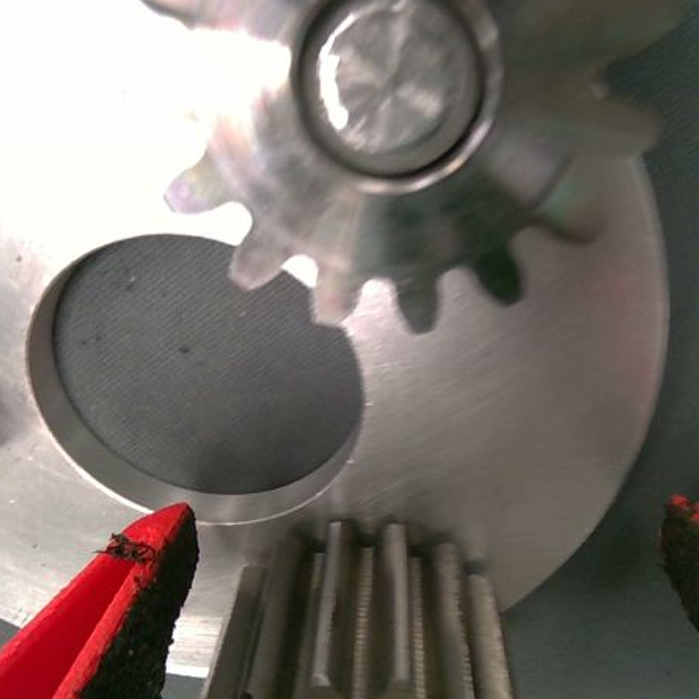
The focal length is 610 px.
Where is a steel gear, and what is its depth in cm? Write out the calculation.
Position in the image: (357, 643)
Edges: (223, 633), (501, 633)
Apparent size = 501 − 223 = 278 px
Physical size ≈ 4.2 cm
Depth = focal length × physical size / apparent size = 610 × 4.2 / 278 = 9.2 cm
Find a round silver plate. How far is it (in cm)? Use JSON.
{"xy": [29, 135], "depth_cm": 7.2}
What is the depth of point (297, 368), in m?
0.093
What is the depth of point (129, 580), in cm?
7.8
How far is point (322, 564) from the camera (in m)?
0.097
